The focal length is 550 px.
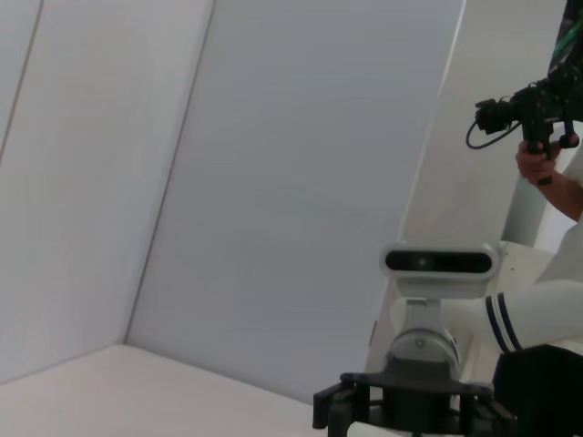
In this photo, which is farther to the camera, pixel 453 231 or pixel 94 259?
pixel 453 231

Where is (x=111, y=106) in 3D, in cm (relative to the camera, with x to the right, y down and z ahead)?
(-21.8, -14.4, 70.0)

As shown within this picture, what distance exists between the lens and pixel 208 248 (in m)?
0.922

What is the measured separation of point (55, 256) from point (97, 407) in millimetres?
187

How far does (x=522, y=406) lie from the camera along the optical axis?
1183 mm

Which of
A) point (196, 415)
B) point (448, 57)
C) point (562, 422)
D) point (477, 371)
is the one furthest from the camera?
point (477, 371)

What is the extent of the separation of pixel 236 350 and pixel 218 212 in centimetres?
23.0

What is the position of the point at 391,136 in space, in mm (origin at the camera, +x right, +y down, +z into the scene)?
(168, -135, 881)

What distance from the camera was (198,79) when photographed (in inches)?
36.13

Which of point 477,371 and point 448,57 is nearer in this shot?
point 448,57

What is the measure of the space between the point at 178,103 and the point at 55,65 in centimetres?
31.7

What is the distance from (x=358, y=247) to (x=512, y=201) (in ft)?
4.421

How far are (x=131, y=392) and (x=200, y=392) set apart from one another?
0.347ft

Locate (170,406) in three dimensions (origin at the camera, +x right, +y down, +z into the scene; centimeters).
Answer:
(-14.8, 24.0, 72.1)

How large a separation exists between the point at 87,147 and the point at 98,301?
253 mm

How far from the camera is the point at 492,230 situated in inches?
73.81

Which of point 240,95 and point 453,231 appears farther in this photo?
point 453,231

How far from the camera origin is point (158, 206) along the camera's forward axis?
92.6 cm

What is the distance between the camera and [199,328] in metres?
0.921

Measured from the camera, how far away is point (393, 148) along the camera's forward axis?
881mm

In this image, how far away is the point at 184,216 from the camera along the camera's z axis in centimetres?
92.8

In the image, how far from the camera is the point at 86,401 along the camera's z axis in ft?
2.195

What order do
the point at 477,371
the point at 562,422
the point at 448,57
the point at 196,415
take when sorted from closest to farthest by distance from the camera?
the point at 196,415
the point at 448,57
the point at 562,422
the point at 477,371
